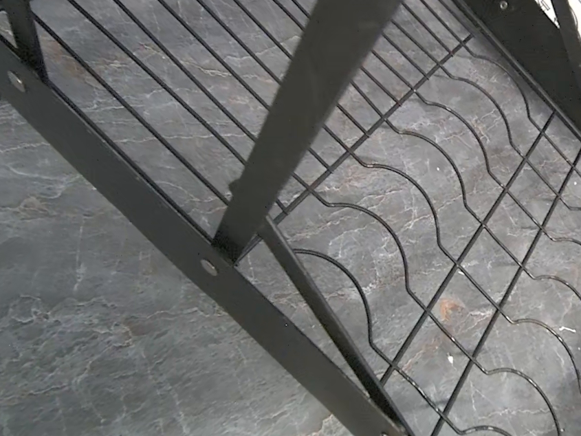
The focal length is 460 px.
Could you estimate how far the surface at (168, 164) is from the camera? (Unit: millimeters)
269 mm.

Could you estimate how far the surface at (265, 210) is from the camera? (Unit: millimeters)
149 mm.

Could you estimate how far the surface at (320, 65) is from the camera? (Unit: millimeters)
90 mm.

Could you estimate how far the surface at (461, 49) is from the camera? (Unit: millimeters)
347 mm.

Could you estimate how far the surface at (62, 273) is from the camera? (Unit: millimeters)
243 mm.

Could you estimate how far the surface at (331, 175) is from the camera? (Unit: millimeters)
283 mm.

